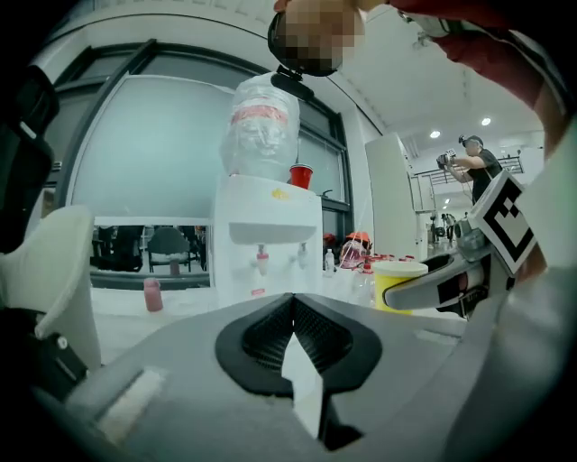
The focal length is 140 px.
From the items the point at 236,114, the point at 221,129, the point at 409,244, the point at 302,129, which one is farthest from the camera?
the point at 302,129

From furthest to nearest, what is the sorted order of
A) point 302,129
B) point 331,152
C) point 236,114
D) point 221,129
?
1. point 331,152
2. point 302,129
3. point 221,129
4. point 236,114

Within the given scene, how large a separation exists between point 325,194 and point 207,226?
1.157m

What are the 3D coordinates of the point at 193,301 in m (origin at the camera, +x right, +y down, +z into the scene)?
(-0.474, 0.357, 0.540)

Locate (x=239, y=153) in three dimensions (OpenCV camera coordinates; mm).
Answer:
(-135, -203, 325)

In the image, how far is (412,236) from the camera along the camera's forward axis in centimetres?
106.0

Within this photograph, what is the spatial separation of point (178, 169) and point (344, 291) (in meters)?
1.376

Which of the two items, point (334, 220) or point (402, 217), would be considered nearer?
point (402, 217)

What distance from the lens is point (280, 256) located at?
35.2 centimetres

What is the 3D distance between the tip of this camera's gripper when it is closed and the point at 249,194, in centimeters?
22.4

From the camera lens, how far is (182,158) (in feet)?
2.333

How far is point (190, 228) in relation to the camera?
0.784 metres

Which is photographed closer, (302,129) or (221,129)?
(221,129)

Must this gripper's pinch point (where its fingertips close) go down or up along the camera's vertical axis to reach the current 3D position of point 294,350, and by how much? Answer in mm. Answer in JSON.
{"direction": "down", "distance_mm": 272}

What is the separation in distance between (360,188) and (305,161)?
0.759m

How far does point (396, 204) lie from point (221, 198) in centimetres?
157.1

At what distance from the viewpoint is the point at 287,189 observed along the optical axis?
32.8 cm

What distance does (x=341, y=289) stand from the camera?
2.861ft

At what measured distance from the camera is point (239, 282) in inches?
11.11

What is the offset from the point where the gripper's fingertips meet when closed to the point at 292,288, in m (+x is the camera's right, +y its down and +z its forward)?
(0.000, 0.114, 0.256)

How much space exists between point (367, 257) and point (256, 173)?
1.184 metres

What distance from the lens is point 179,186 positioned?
71.7 cm

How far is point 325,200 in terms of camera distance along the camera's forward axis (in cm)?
139.8

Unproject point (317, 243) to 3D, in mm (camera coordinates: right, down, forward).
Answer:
(84, 41, 398)

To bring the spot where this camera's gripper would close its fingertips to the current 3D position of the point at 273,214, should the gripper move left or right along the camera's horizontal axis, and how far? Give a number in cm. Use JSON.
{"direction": "left", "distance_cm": 4.4}

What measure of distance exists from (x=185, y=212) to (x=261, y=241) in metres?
0.749

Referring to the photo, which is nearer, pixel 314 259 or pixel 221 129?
pixel 314 259
